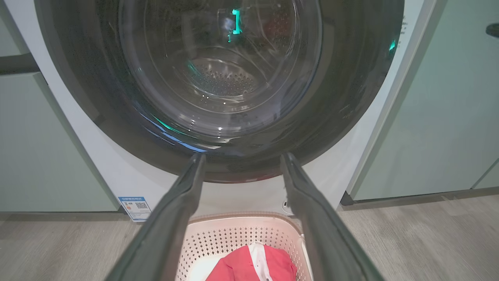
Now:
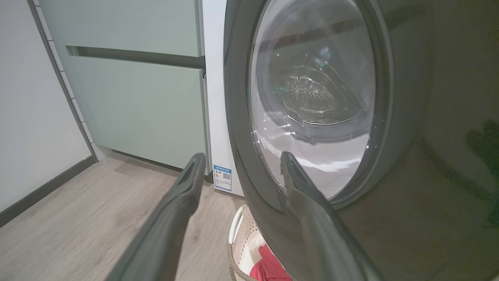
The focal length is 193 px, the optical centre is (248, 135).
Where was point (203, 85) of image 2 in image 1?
[50, 94]
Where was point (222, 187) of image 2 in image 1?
[142, 218]
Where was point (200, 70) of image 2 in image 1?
[35, 74]
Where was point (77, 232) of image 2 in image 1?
out of view
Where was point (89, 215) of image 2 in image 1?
out of view
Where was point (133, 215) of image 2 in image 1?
out of view
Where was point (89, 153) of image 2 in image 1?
out of view
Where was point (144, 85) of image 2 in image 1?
out of view
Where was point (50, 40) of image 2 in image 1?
out of view
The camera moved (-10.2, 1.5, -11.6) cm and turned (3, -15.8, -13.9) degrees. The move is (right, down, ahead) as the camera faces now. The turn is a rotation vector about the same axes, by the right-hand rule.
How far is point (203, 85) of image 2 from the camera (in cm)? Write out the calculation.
In image 1: (50, 94)
Lens distortion: too large to triangulate
Depth ≈ 52.4 cm
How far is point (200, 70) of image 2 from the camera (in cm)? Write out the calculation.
In image 1: (35, 74)
Lens distortion: too large to triangulate
Depth ≈ 50.0 cm
